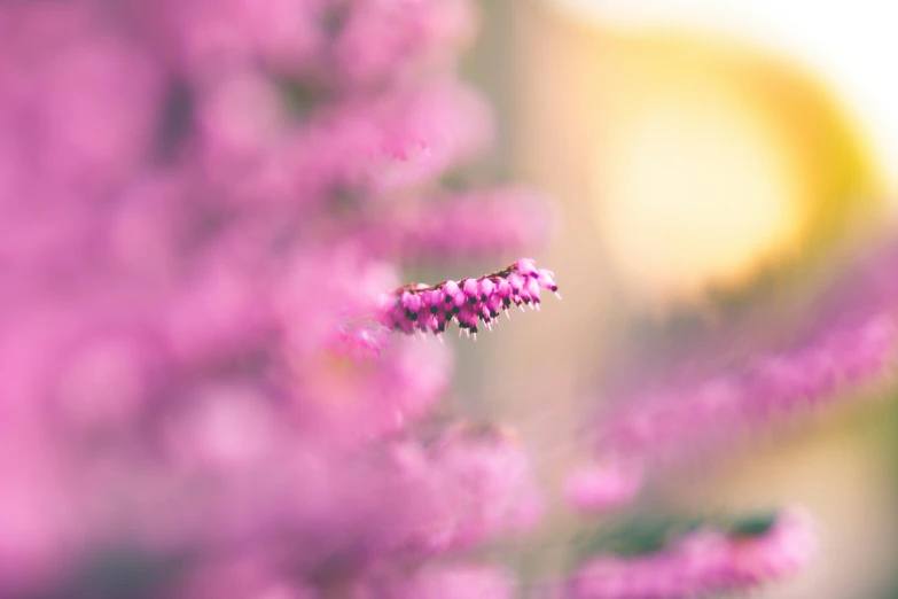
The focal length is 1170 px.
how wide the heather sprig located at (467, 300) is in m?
About 0.011 m.
